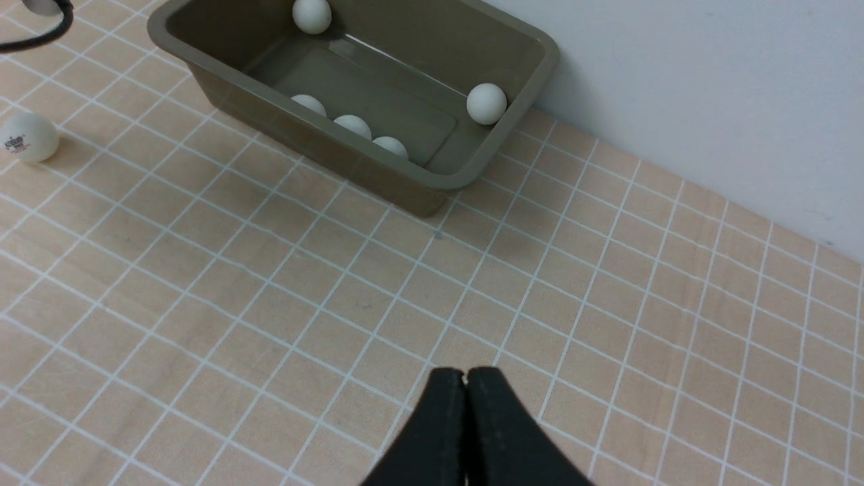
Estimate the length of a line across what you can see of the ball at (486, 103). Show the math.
True size ≈ 3.9 cm
Opposite edges: (486, 83), (486, 124)
Size in pixels = 124 − 83 = 41 px
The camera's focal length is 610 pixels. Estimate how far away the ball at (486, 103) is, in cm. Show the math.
Distance from the camera = focal length × true size / size in pixels = 610 × 3.9 / 41 = 58.0 cm
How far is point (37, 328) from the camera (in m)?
0.441
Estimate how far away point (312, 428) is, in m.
0.436
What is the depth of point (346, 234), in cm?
52.6
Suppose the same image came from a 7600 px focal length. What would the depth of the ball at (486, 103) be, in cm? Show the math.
Distance from the camera = focal length × true size / size in pixels = 7600 × 3.9 / 41 = 722.9 cm
